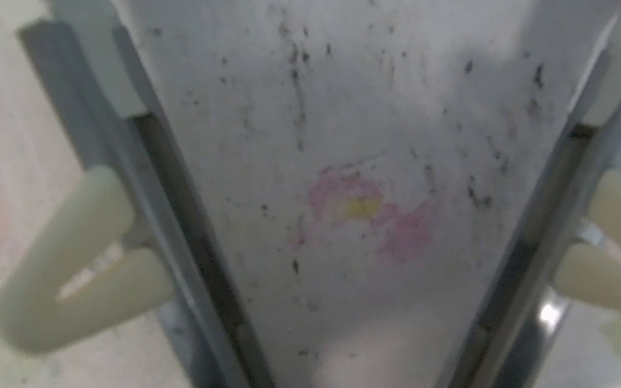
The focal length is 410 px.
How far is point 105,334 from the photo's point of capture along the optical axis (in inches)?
3.70

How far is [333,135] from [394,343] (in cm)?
4.6

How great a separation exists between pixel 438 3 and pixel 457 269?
51 mm

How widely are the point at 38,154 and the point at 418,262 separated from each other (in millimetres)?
78

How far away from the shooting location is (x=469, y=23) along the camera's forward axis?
0.077m

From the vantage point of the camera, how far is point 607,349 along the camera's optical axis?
0.092 metres

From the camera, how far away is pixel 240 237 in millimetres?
88

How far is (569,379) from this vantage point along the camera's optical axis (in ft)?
0.308

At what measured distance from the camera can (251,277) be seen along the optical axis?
9.0cm

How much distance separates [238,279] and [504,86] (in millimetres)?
66

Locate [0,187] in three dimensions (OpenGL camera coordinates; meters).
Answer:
(-0.059, 0.001, -0.087)

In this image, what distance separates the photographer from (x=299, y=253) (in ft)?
0.290

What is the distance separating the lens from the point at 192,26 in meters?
0.079

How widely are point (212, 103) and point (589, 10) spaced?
0.075 metres

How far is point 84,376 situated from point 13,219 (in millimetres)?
35

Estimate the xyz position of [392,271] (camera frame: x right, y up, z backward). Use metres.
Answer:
(0.018, -0.016, -0.089)

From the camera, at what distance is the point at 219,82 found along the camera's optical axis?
3.20 inches

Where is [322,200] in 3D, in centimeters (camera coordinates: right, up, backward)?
(0.3, -0.2, -8.6)
